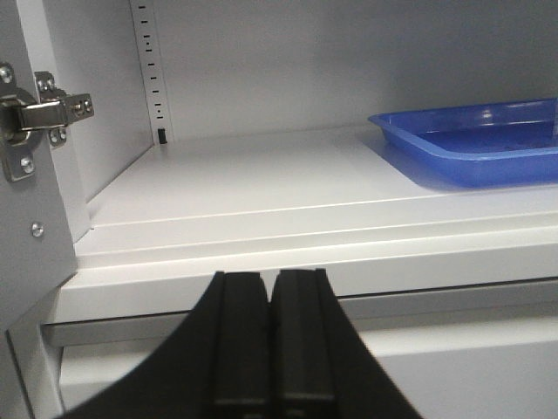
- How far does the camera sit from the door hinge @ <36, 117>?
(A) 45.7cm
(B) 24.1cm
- B
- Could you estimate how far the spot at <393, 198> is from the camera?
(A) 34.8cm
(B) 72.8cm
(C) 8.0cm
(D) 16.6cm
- A
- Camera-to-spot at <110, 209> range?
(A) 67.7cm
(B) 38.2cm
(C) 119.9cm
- B
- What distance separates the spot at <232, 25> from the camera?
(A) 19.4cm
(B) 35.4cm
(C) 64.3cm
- C
